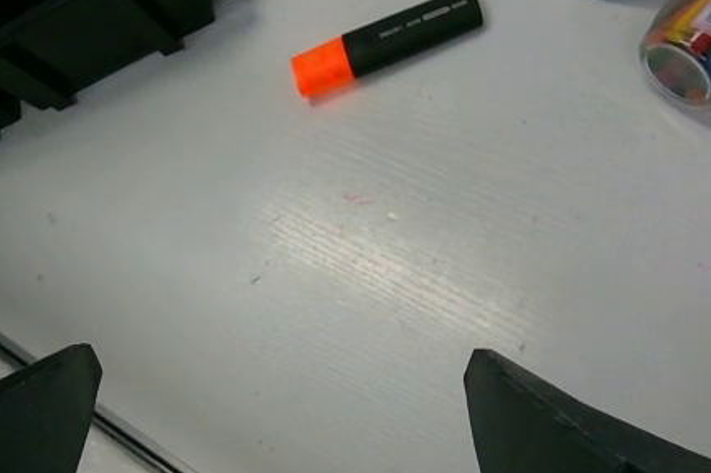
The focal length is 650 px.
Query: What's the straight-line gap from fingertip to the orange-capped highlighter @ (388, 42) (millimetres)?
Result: 248
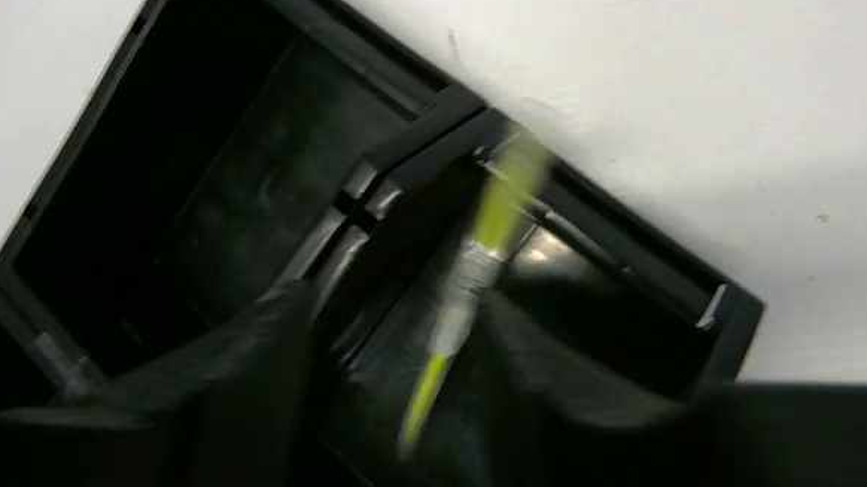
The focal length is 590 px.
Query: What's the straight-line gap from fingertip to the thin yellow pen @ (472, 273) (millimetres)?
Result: 95
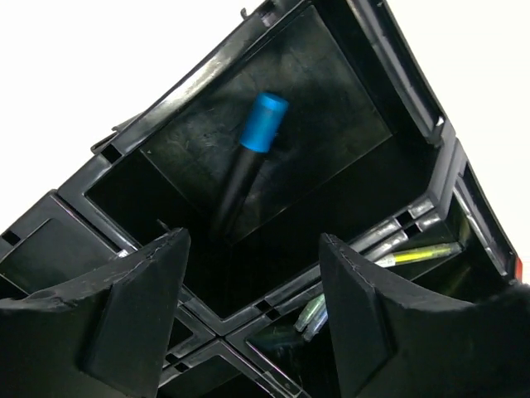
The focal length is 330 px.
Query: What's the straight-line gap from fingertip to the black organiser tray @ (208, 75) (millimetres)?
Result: 72
